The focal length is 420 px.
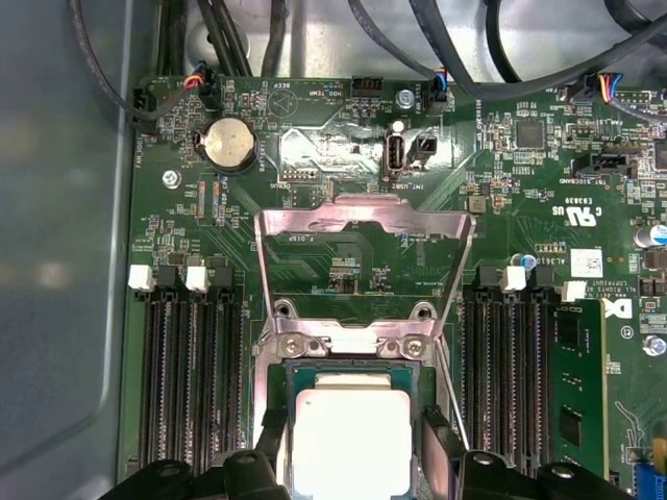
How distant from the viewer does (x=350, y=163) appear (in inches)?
6.63

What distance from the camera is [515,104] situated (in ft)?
0.562

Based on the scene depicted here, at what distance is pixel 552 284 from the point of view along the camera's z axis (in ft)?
0.483

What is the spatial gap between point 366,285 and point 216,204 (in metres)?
0.068

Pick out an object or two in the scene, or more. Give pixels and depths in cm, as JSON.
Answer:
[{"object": "cover", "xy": [360, 209], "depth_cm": 11.0}, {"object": "green board", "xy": [500, 208], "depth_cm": 16.8}, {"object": "green memory stick", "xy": [573, 386], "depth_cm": 14.4}, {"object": "cpu", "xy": [349, 439], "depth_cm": 14.6}]

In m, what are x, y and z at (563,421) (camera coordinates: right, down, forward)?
(0.084, 0.061, 0.149)

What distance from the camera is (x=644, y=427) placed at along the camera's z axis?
0.162 m

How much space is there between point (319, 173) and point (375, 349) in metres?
0.073

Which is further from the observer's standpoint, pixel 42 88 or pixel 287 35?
pixel 287 35

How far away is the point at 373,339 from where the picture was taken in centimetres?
15.7

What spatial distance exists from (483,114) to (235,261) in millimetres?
118

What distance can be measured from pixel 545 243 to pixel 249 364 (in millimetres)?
128

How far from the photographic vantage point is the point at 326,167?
16.8 centimetres

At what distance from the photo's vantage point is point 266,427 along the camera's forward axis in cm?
13.3

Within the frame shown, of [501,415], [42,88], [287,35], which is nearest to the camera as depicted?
[42,88]

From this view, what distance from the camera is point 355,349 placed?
15.7cm

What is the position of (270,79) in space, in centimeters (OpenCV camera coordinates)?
(-2.5, -7.2, 17.1)
